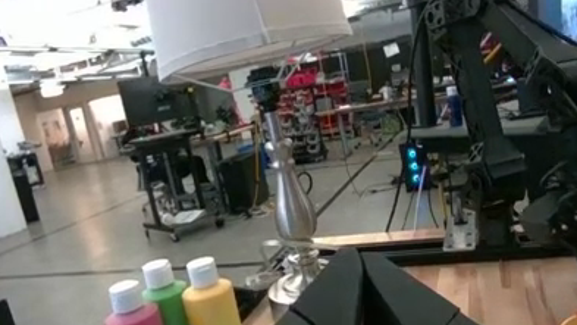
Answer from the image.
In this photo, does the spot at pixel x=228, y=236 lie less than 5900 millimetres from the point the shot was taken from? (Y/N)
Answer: Y.
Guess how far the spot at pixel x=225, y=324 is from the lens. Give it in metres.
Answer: 0.460 metres.
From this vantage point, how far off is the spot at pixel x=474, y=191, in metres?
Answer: 0.576 metres.
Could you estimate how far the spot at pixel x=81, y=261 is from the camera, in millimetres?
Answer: 3472 millimetres.
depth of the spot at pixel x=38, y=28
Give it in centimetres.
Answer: 480.3 centimetres.
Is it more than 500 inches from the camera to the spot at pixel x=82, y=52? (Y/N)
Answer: N.
